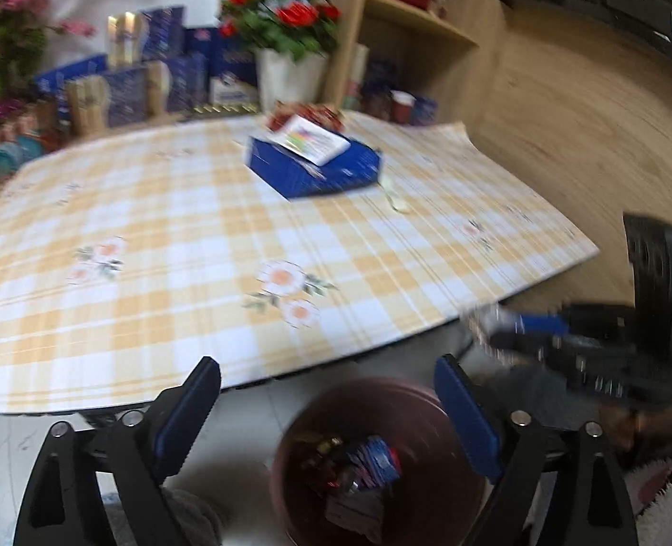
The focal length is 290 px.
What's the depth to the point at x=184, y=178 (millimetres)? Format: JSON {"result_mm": 330}
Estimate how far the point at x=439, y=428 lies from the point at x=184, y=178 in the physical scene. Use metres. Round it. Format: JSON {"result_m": 0.48}
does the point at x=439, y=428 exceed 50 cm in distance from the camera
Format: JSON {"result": false}
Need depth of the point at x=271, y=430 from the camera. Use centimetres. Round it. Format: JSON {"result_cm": 58}
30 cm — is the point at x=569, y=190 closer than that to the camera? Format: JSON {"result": false}
